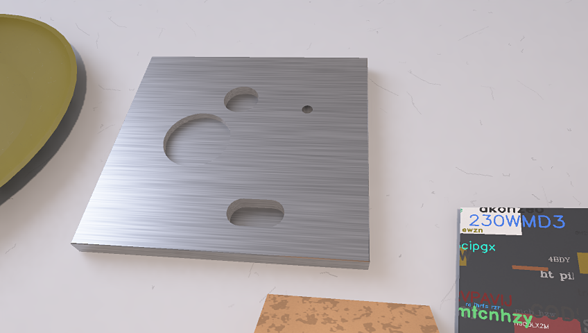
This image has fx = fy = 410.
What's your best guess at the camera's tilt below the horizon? 55°
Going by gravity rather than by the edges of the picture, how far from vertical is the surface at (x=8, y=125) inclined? 90°
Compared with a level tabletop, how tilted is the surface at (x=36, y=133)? 22°
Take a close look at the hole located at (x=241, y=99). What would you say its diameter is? 23mm
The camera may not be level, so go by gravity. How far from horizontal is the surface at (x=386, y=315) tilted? 43°
